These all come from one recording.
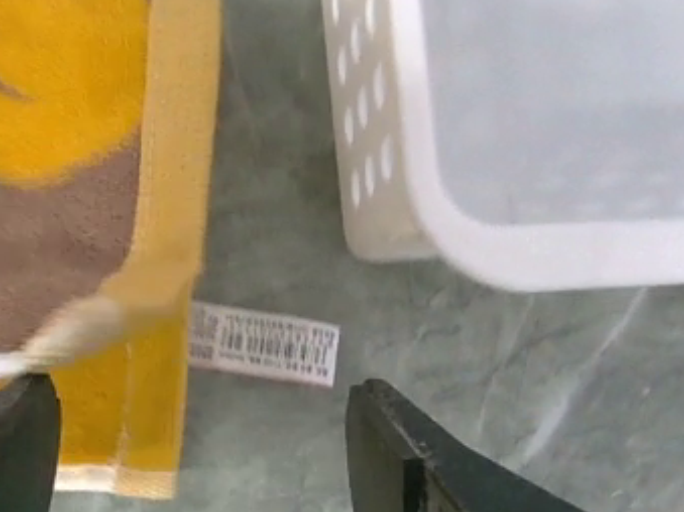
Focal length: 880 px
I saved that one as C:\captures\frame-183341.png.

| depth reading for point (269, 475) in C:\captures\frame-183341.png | 215 millimeters |
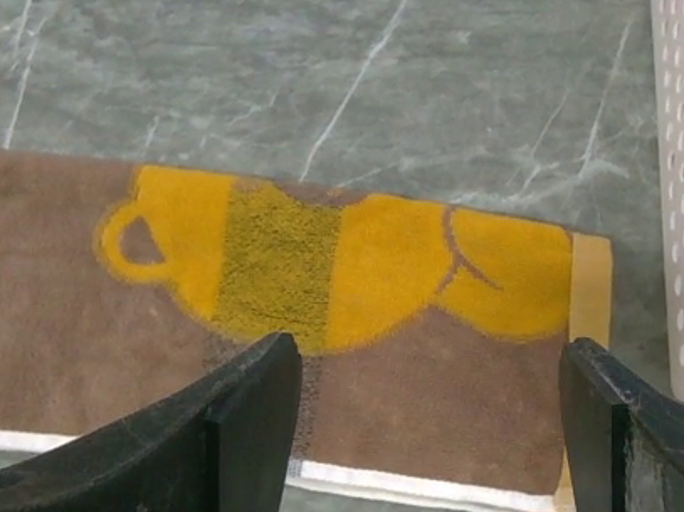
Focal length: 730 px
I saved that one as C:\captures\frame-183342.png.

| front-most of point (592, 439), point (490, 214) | Point (592, 439) |
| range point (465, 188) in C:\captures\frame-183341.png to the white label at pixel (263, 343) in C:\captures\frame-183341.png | 67 millimeters |
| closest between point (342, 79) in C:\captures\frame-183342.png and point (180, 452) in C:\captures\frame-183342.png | Point (180, 452) in C:\captures\frame-183342.png |
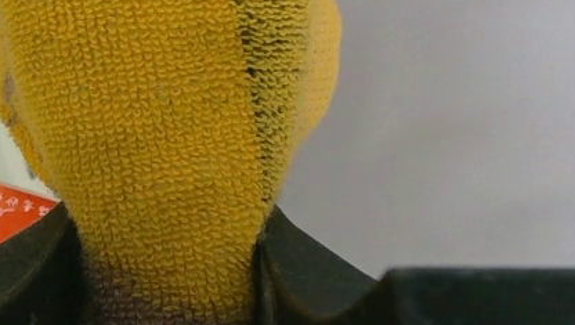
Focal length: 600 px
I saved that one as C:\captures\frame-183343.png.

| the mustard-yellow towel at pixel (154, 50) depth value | 73 millimeters |
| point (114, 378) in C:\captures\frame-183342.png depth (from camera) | 307 millimeters |
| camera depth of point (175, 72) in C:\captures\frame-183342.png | 370 millimeters |
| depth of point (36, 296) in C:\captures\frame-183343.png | 70 millimeters |
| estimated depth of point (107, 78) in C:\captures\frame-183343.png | 73 millimeters |
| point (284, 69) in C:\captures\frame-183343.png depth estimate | 80 millimeters |
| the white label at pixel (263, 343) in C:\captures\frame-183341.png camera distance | 219 millimeters |
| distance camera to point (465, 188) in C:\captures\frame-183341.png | 235 millimeters |
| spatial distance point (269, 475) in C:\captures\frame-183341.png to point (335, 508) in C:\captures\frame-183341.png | 19 millimeters |
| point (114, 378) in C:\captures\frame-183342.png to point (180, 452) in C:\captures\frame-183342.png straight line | 228 millimeters |
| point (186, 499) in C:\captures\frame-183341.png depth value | 210 millimeters |
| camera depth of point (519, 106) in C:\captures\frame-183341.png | 241 millimeters |
